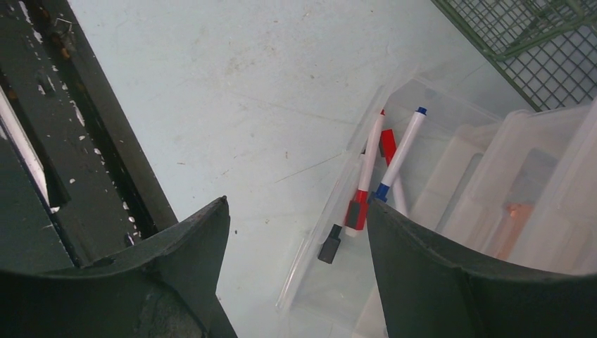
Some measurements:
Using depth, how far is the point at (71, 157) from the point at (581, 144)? 35.9 cm.
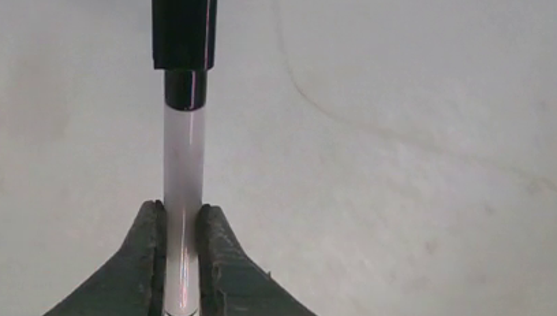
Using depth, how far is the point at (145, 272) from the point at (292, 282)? 15.1 cm.
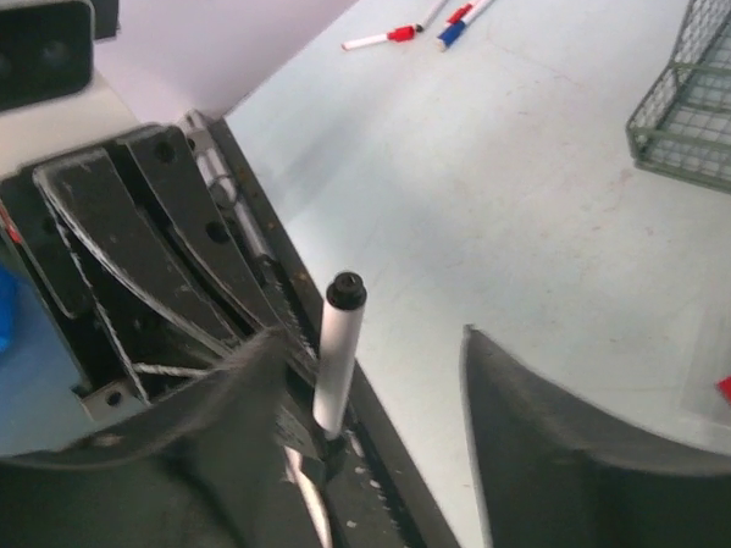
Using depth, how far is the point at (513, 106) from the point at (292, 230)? 26.2 cm.
